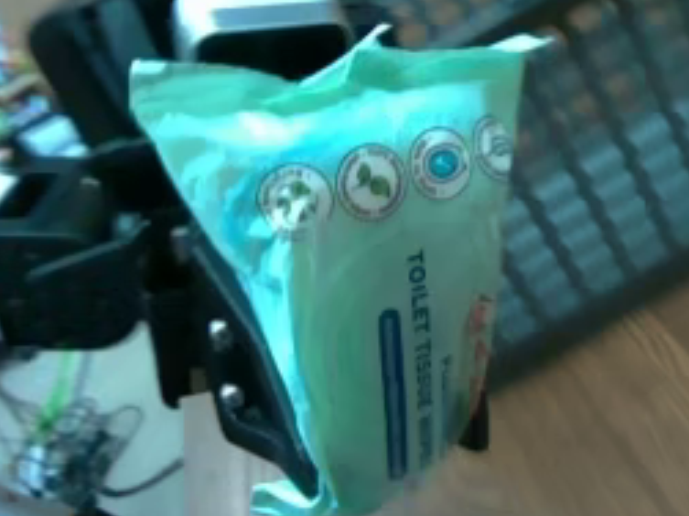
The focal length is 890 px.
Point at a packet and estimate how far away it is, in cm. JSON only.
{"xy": [339, 171], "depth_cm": 16.8}
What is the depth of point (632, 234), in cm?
63.3
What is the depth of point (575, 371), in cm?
66.8
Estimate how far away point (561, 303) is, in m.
0.655
